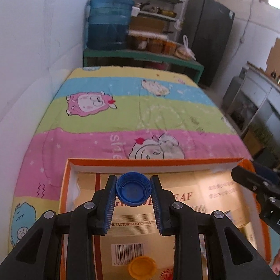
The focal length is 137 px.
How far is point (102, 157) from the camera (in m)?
0.205
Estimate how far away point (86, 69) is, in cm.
45.0
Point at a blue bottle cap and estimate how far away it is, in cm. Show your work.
Location: (134, 189)
Edge pixels: (133, 171), (133, 206)
Apparent size = 206 - 171 = 35 px
Real size ~ 3.0 cm
Depth = focal length * real size / apparent size = 137 * 3.0 / 35 = 11.7 cm
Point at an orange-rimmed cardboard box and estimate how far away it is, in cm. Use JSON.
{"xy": [155, 162], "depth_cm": 17.9}
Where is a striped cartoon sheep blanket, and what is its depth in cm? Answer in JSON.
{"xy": [137, 111], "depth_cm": 29.5}
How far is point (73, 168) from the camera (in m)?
0.166
